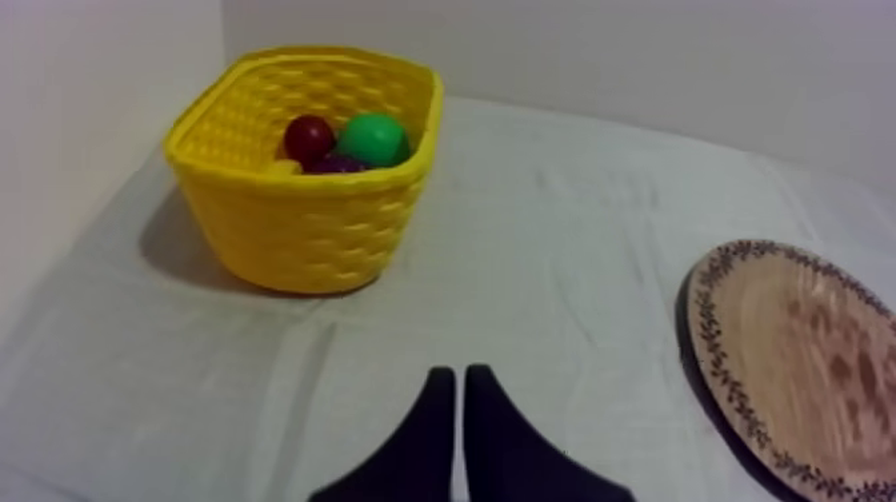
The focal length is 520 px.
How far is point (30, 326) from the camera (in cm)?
30.6
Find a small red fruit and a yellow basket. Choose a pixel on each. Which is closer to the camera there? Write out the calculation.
Small red fruit: pixel (308, 138), depth ≈ 44.6 cm
Yellow basket: pixel (308, 234), depth ≈ 30.7 cm
Depths: 30.7 < 44.6
Closer: yellow basket
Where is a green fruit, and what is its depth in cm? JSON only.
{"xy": [372, 138], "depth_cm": 41.8}
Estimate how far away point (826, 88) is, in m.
0.56
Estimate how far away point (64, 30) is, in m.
0.32
